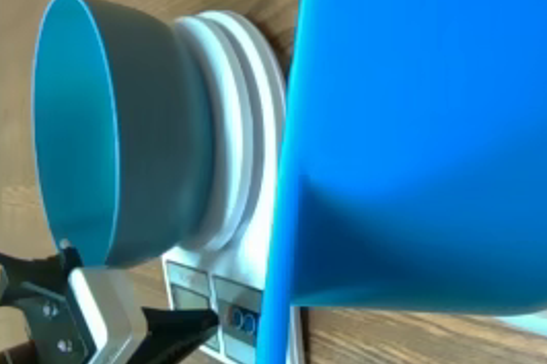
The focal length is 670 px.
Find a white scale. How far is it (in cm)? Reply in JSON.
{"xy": [216, 264], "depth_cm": 41.6}
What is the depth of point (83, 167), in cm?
45.3
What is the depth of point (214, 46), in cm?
36.0
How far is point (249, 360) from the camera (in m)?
0.41
